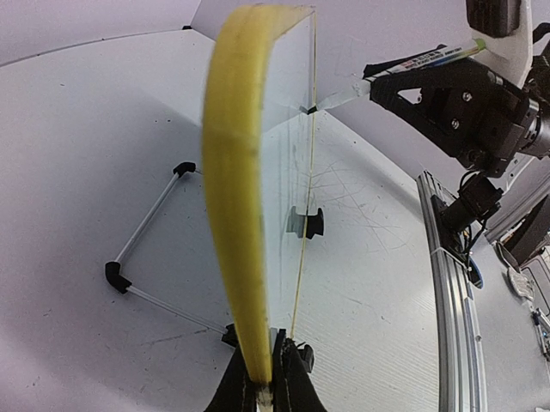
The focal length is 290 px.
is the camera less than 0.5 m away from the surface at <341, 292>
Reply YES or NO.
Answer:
YES
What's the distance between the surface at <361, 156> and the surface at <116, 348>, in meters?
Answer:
around 0.561 m
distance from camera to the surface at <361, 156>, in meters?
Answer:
around 0.595 m
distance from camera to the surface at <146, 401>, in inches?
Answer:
around 5.9 in
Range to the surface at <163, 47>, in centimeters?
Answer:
around 51.4 cm
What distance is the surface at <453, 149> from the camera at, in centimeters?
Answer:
around 17.3 cm
